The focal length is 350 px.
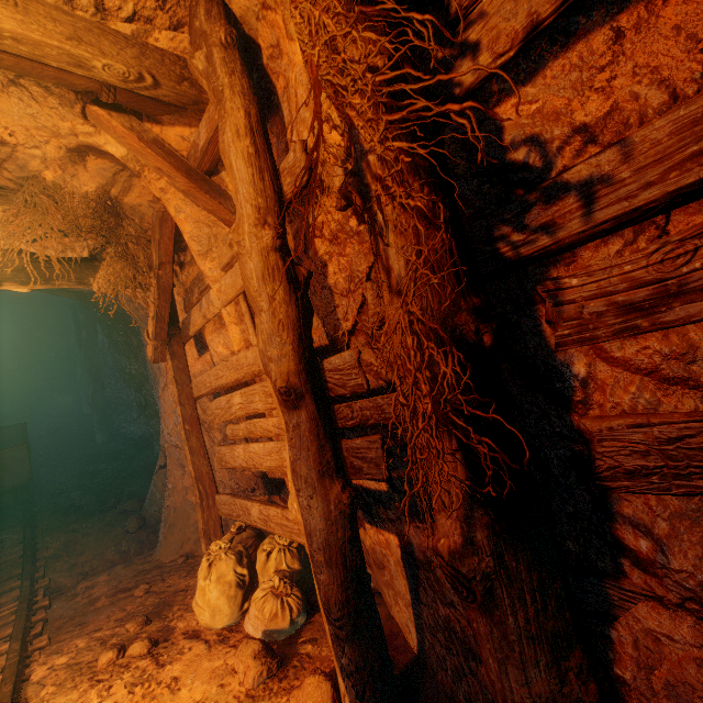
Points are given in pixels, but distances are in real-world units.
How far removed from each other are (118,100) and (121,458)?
370 inches

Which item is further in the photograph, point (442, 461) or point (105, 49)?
point (105, 49)

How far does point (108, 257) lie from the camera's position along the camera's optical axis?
3498 millimetres

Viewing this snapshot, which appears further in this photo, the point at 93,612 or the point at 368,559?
the point at 93,612

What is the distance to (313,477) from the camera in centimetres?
198

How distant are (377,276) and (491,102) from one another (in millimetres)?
844

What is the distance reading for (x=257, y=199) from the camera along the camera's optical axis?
213cm

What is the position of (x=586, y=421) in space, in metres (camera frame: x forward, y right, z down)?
(1.18, 0.79, 0.23)

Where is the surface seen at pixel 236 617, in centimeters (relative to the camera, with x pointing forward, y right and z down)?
(322, -105, 244)

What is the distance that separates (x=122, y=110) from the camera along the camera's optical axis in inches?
102

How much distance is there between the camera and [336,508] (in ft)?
6.40

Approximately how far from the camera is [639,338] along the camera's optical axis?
1.08 metres

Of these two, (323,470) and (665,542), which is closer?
(665,542)

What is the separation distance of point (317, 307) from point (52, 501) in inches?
326

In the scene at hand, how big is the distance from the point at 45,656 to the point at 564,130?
18.0ft

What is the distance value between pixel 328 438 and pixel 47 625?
15.6 feet

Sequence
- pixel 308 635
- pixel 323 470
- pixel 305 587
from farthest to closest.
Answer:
pixel 305 587 > pixel 308 635 > pixel 323 470

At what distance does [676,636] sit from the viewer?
3.37 feet

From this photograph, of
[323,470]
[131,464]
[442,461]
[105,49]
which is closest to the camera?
[442,461]

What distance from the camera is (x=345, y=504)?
1.95 m

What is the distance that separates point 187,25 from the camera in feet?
7.93

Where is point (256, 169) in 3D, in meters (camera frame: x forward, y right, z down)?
(2.14, -0.58, -1.11)

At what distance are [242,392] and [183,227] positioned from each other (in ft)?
5.07
